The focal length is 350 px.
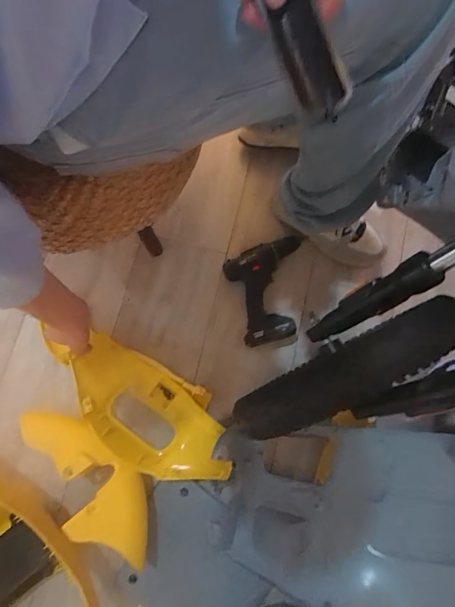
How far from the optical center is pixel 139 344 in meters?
0.76

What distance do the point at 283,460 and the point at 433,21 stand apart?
72.2cm

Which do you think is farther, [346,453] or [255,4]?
[346,453]

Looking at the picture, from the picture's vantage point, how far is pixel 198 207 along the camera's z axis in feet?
2.64

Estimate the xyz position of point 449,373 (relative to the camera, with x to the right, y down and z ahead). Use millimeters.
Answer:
(265, 83, 420)

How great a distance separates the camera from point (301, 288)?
2.627 feet

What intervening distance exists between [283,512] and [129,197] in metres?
0.60

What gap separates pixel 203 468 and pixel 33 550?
361 millimetres

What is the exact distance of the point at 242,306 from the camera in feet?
2.51

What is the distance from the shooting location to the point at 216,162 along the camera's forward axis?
0.83m

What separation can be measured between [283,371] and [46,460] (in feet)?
1.74

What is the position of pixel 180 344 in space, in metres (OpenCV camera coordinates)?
(-0.101, 0.088, 0.757)

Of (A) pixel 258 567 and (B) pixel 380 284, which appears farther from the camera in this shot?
(A) pixel 258 567

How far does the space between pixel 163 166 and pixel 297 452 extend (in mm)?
607

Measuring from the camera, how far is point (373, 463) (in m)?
0.61

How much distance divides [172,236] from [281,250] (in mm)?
245

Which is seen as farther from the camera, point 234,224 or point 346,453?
point 234,224

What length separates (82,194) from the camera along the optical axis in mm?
492

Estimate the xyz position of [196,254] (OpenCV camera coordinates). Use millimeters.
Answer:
(-70, -109, 787)

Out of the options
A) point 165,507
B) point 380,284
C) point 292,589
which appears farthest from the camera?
point 165,507

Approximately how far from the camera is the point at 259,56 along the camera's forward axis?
307 millimetres

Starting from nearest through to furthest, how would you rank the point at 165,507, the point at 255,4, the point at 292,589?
the point at 255,4, the point at 292,589, the point at 165,507

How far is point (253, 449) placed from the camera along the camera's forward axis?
2.338ft
